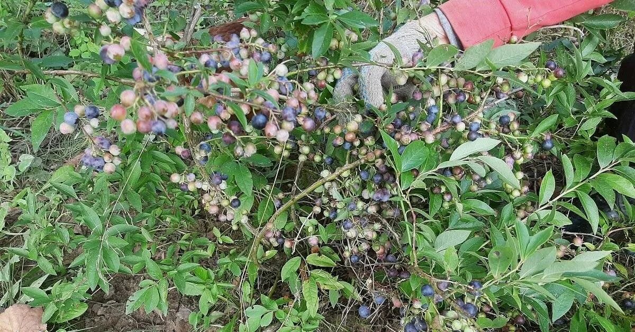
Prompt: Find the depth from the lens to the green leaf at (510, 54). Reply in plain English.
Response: It's about 470 millimetres away.

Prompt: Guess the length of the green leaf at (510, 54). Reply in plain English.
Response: I'd put the green leaf at (510, 54) at 64 millimetres.

